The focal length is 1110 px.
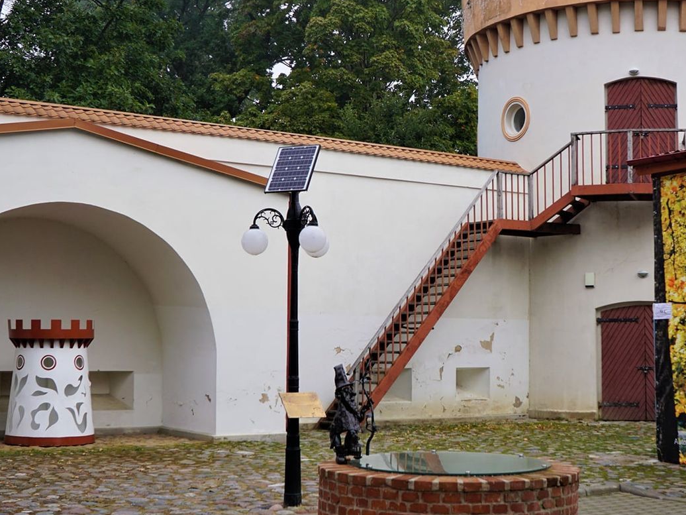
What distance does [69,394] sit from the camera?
54.0 ft

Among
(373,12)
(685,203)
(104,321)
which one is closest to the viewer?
(685,203)

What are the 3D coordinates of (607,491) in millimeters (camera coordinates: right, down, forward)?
(2922, 2589, 12051)

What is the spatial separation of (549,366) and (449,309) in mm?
2466

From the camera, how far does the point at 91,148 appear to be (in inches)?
643

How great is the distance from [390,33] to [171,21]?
6.00m

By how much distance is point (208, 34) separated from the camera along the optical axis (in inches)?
1512

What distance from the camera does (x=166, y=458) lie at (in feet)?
48.8

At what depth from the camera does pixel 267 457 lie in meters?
15.1

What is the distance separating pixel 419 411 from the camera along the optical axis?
19.8 m

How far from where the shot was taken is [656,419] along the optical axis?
48.3 feet

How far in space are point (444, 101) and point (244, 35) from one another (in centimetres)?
746

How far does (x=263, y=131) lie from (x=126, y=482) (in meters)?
8.00

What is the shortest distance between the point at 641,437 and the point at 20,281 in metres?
10.1

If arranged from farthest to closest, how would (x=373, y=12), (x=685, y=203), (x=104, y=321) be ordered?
(x=373, y=12) > (x=104, y=321) > (x=685, y=203)

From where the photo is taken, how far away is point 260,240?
36.0 ft

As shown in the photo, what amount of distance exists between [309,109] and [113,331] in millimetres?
13315

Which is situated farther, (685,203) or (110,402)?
(110,402)

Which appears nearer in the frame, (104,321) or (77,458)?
(77,458)

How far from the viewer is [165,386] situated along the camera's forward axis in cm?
1870

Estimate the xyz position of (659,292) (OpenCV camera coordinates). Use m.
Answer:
(4.27, 0.48, 14.67)

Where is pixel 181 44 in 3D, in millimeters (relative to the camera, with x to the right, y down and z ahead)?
(-5483, -7253, 38407)
